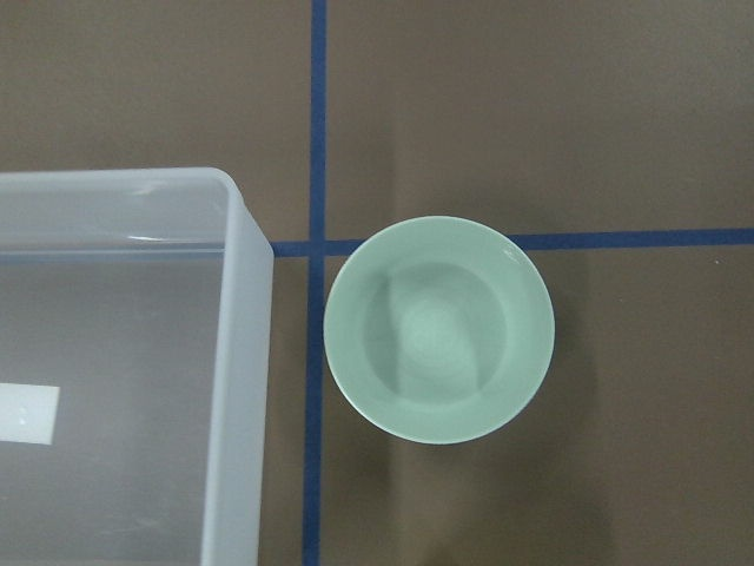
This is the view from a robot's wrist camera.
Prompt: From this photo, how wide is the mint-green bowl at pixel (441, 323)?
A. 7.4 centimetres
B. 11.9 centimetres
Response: B

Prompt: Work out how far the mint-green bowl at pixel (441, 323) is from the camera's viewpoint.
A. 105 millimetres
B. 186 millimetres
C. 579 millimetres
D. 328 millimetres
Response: D

